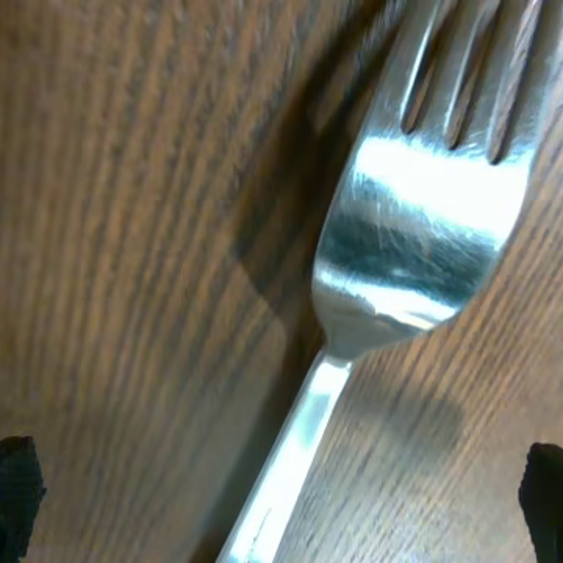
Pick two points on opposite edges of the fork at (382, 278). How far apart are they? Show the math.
Physical span ≈ 2.5 cm
Edge pixels: (316, 255), (464, 307)
Apparent span = √((464 - 316)² + (307 - 255)²) = 157 px
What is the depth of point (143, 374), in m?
0.103
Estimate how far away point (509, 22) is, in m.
0.069
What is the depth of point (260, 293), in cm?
9.5
